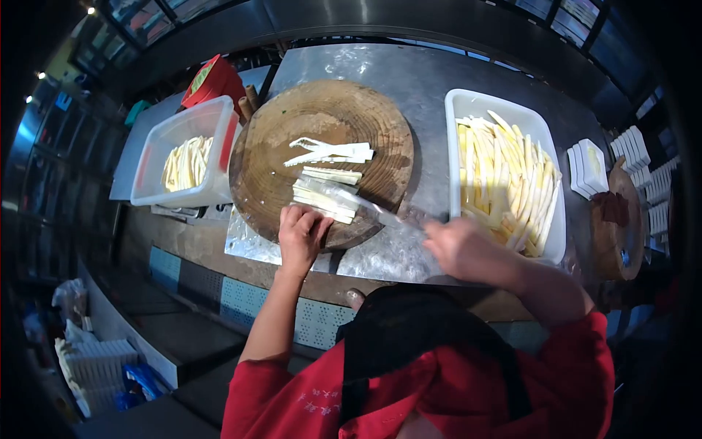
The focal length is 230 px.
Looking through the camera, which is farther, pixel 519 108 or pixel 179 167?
pixel 179 167

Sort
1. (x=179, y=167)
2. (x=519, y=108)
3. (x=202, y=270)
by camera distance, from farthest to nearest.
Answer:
(x=202, y=270) → (x=179, y=167) → (x=519, y=108)

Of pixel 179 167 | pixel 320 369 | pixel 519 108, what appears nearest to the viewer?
pixel 320 369

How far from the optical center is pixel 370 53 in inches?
24.00

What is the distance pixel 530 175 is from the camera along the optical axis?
0.342 meters

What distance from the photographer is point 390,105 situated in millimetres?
439

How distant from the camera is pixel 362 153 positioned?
0.416 metres

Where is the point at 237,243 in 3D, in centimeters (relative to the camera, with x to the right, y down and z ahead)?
(-27.9, 6.0, 54.4)

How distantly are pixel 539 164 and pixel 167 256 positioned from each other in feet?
7.234

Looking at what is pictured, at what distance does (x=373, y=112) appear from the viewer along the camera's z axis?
0.445 meters

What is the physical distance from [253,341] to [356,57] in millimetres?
832

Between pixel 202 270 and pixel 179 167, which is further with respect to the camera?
pixel 202 270

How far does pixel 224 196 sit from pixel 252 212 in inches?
6.12

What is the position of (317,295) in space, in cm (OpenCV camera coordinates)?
(-14.6, 42.3, 123.7)

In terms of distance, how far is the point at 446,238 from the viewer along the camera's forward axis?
24.3 cm

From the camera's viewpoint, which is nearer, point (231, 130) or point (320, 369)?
point (320, 369)

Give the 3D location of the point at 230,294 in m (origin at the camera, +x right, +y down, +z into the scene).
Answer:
(-0.729, 0.474, 1.263)

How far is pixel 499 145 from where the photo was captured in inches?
15.58

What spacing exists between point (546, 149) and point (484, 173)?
21.1 centimetres

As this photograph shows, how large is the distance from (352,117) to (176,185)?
0.539 meters

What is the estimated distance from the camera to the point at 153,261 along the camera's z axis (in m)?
1.421

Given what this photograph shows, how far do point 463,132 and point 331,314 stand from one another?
1100 millimetres

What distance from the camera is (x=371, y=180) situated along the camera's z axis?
415 millimetres
